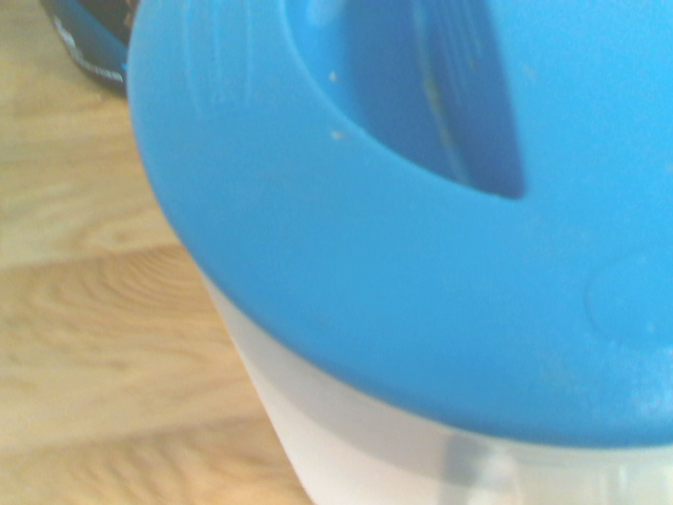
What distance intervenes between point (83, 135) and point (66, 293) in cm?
10.1

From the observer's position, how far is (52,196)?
1.205 ft

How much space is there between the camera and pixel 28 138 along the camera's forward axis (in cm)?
38.5

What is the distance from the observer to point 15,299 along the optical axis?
1.120 feet

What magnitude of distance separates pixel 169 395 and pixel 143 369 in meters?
0.02

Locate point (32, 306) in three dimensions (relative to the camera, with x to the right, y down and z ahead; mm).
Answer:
(-161, 32, 339)

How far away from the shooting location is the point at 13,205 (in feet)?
1.20

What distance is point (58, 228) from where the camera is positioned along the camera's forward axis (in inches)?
14.11

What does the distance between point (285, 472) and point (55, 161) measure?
0.731 ft

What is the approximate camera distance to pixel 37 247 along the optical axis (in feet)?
1.16

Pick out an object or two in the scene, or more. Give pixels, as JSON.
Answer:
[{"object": "blue lid", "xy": [421, 264]}]

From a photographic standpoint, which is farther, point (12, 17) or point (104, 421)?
point (12, 17)

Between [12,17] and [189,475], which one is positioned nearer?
[189,475]

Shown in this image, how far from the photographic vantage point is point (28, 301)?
34.1 cm

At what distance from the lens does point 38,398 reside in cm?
31.9

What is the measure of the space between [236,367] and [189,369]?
23 mm

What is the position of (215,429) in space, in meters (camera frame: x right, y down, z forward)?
(-0.060, 0.090, 0.314)
